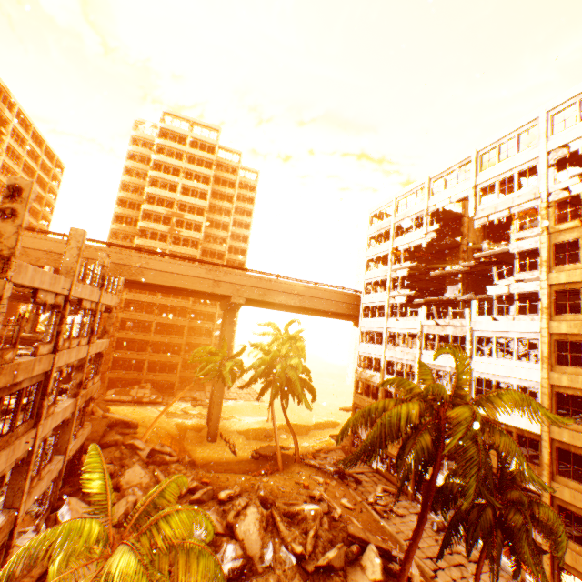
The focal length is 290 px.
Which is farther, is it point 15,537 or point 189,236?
point 189,236

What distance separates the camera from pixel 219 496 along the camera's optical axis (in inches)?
742

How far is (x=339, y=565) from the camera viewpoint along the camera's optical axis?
15.2 m

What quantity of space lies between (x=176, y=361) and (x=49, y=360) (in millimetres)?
37287

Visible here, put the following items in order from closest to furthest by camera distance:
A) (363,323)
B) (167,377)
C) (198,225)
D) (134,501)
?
1. (134,501)
2. (363,323)
3. (167,377)
4. (198,225)

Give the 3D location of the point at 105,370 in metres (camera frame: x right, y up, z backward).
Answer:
(-30.56, -13.14, -48.06)

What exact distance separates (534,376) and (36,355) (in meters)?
25.8

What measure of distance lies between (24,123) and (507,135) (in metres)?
67.7

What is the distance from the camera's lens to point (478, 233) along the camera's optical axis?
1216 inches

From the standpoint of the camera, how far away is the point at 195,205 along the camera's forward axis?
167 feet

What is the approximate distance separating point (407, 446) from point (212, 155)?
55.4 metres

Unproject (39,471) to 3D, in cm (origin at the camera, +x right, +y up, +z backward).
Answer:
(-1154, -829, -1336)

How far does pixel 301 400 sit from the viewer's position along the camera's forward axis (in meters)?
29.0

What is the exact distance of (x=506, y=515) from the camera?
1007 cm

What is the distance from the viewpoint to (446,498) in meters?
12.3

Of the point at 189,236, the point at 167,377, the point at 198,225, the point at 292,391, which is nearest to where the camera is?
the point at 292,391

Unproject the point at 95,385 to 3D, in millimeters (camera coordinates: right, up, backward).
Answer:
(-13501, -6514, -20141)

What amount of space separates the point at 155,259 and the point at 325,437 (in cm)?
3122

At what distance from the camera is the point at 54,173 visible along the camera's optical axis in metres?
59.7

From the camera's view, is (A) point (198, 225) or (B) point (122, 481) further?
(A) point (198, 225)

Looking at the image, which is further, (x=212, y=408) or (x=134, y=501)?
(x=212, y=408)

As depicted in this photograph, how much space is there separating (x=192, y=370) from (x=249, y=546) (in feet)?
132

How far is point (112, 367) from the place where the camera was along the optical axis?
145ft
